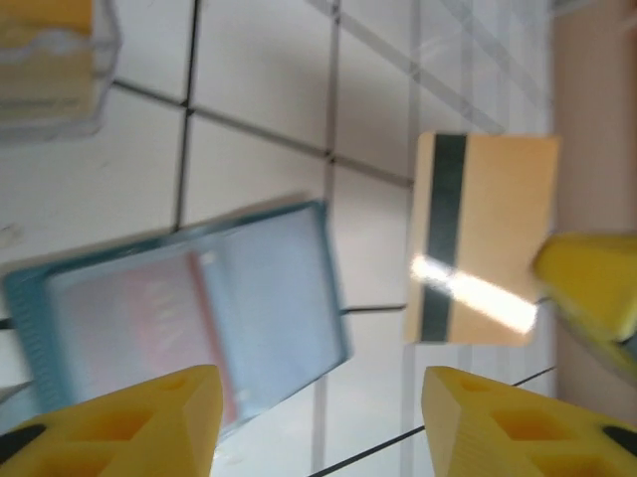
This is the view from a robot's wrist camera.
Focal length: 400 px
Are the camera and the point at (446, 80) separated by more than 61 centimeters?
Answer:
no
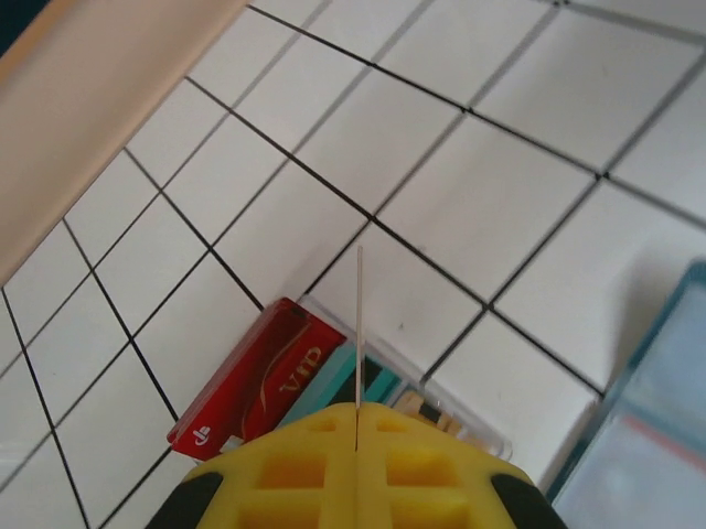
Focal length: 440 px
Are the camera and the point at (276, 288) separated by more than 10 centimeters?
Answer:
yes
